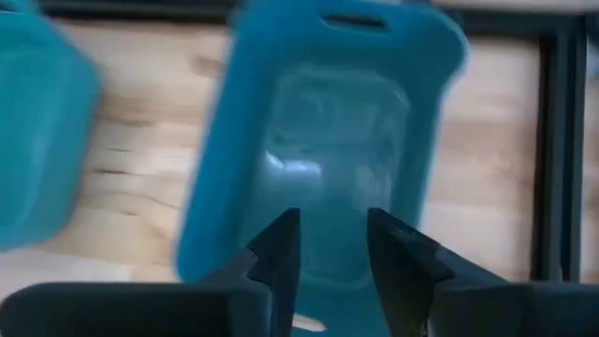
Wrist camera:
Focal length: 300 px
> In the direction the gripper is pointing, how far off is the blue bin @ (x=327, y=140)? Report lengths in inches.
5.8
